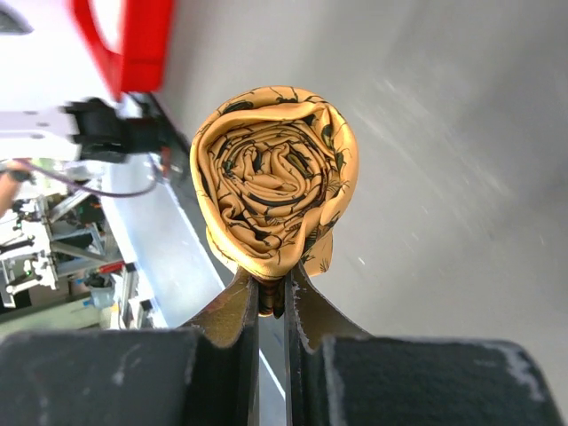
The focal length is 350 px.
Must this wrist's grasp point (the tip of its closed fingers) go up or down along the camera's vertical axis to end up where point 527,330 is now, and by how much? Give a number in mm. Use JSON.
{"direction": "down", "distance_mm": 55}

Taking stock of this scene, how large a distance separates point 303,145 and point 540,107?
15.9cm

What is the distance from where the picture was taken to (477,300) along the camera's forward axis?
0.811 ft

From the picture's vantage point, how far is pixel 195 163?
12.3 centimetres

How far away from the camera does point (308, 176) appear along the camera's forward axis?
0.408 feet

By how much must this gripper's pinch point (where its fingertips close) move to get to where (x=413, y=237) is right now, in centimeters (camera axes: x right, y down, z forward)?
(10.7, -0.3, 12.8)

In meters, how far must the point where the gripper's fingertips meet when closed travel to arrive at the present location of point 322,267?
0.02

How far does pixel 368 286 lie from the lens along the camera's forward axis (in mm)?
323

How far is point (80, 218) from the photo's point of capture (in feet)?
10.71

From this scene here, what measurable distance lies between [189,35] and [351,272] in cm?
39.3

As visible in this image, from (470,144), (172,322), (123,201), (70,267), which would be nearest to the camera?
(470,144)

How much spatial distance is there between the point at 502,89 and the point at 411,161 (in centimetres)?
7.5

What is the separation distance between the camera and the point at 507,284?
0.752 ft

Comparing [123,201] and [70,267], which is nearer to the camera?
[123,201]

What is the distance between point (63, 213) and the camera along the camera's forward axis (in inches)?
109.68

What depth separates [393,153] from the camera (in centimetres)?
27.5

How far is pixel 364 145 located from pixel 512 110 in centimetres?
11.2

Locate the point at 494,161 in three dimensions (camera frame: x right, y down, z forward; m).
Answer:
(0.135, -0.035, 0.221)

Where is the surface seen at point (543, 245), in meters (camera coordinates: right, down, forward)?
(0.158, 0.018, 0.209)

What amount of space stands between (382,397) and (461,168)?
0.24 metres

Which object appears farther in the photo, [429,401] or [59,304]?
[59,304]

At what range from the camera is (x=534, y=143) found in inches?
7.97

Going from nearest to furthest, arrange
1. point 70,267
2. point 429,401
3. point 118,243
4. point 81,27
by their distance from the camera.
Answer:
point 429,401, point 81,27, point 118,243, point 70,267

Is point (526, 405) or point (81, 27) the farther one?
point (81, 27)

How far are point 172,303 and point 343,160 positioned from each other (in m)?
0.73

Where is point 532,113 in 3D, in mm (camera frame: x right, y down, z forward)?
(145, -60, 200)

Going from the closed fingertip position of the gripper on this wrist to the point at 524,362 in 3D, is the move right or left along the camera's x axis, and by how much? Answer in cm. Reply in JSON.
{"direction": "right", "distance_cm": 2.7}
